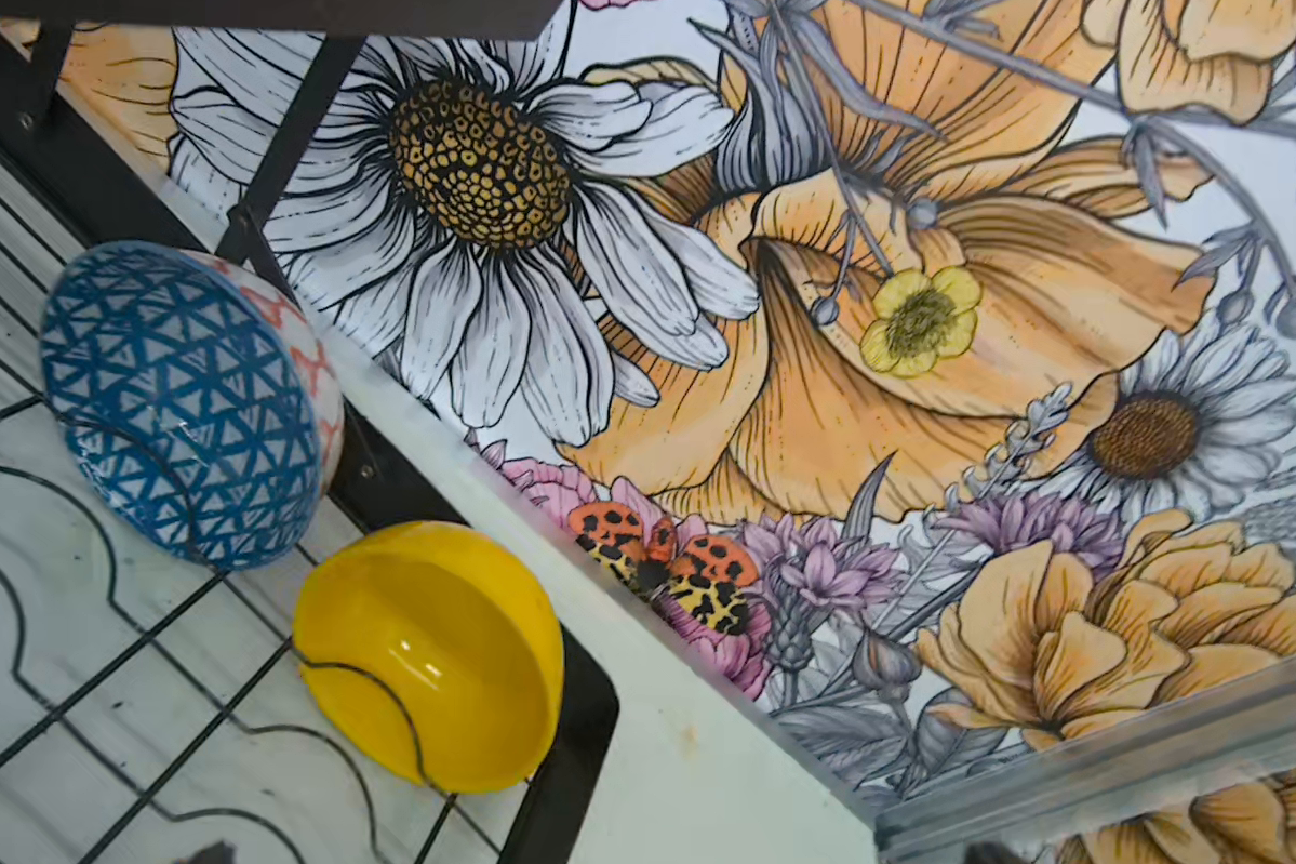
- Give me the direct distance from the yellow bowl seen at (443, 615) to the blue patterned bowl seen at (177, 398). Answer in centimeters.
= 13.1
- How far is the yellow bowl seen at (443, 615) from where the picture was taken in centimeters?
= 30.2
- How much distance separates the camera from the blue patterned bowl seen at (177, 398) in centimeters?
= 28.4
